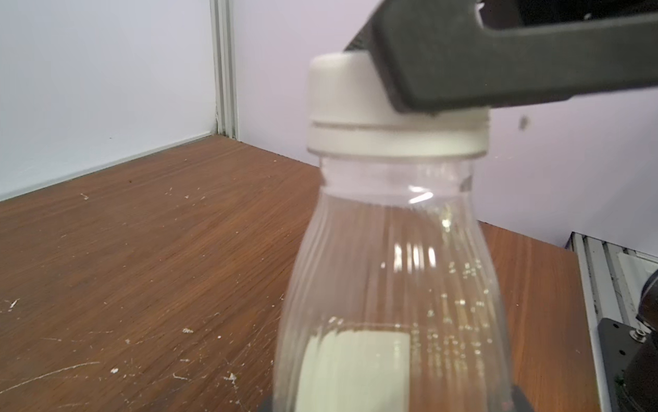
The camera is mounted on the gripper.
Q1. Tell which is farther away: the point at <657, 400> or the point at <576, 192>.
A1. point at <576, 192>

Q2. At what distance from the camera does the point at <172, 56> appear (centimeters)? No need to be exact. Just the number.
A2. 66

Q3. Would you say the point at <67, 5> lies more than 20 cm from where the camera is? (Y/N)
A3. Y.

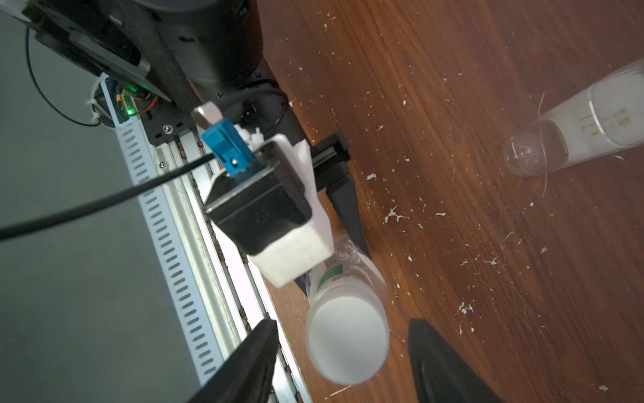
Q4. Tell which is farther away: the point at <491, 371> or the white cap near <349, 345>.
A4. point at <491, 371>

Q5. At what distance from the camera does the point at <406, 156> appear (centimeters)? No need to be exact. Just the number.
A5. 33

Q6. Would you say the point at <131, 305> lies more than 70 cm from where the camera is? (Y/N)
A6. N.

